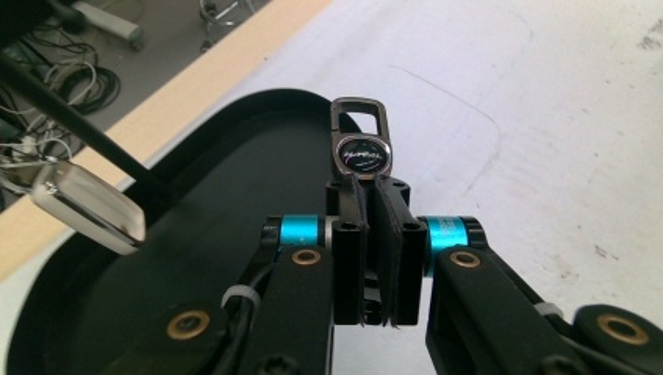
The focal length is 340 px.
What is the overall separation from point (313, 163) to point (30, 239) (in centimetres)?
27.4

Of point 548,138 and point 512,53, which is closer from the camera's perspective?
point 548,138

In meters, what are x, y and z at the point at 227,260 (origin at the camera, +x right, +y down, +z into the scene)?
(-0.082, 0.057, 0.266)

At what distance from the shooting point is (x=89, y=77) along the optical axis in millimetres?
1294

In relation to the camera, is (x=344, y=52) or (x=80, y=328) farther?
(x=344, y=52)

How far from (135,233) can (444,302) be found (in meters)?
0.201

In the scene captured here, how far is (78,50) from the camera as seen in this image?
4.475 ft

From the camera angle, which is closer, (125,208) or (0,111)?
(125,208)

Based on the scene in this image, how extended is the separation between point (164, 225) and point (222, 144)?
3.38 inches

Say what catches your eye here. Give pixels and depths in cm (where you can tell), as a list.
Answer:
- dark metal key clip (360,142)
- silvery block (88,205): 18.3 cm

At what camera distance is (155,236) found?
0.914 feet

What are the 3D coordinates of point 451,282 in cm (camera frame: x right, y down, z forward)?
(2.3, 1.8, 6.6)

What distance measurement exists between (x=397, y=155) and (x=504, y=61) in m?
0.149

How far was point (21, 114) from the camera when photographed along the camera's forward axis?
47.73 inches

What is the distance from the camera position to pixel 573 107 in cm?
29.9

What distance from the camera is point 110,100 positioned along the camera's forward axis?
1241 millimetres

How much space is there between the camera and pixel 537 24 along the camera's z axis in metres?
0.343

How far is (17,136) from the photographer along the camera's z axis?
1.172 m
